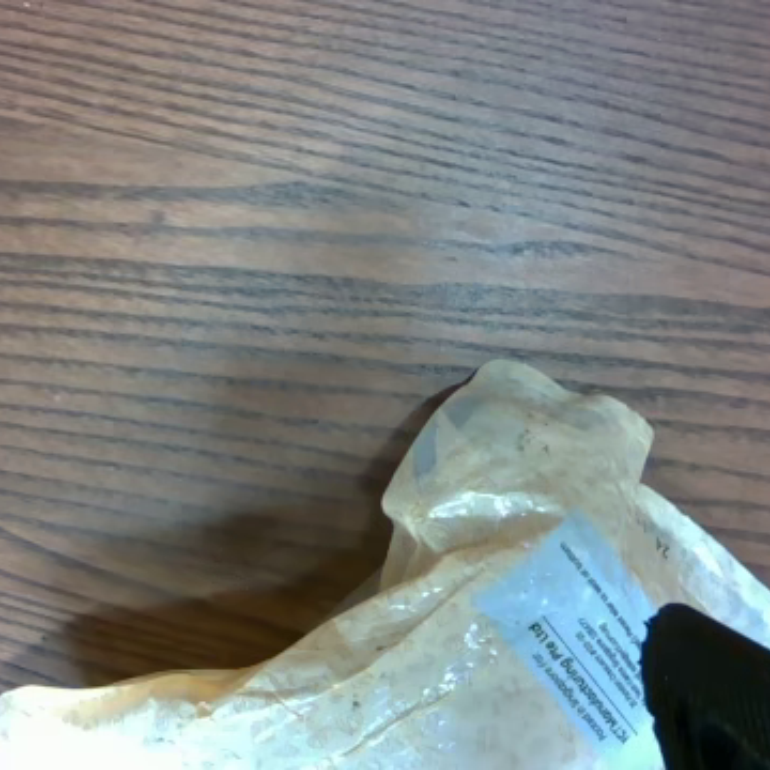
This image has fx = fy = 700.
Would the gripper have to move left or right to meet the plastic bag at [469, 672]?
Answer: Right, that's it.
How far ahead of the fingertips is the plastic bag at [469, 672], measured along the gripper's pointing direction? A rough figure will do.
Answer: Approx. 4 cm.
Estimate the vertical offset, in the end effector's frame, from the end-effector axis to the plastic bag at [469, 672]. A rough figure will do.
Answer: It's 5 cm down.
